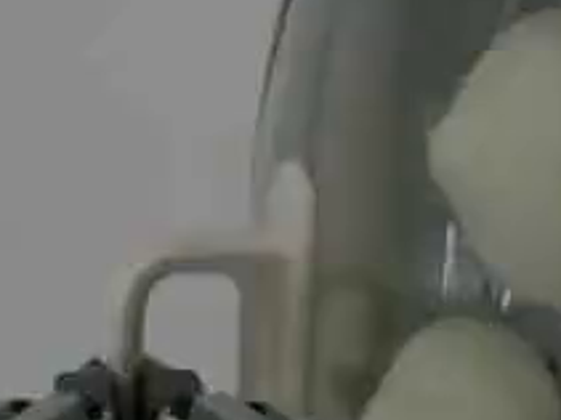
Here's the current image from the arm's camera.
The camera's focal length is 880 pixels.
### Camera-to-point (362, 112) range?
approximately 314 millimeters

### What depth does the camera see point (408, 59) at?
approximately 305 millimeters

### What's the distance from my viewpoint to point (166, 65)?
approximately 503 millimeters

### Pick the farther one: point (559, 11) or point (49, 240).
point (49, 240)

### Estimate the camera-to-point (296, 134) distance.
approximately 312 millimeters

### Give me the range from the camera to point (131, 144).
approximately 501 millimeters

